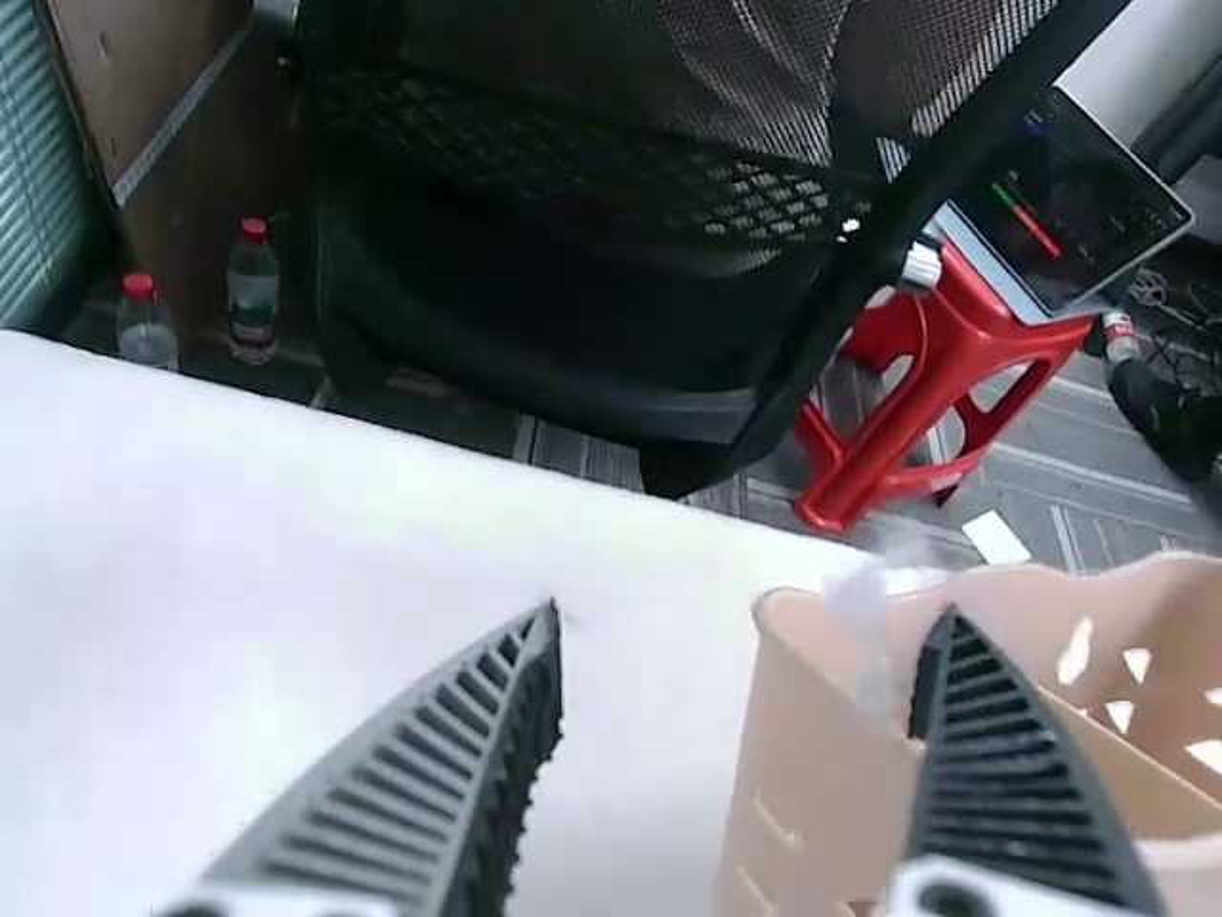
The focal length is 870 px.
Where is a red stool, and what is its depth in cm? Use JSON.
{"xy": [961, 335], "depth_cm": 97.4}
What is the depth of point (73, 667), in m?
0.263
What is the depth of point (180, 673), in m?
0.273
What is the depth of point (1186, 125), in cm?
163.9
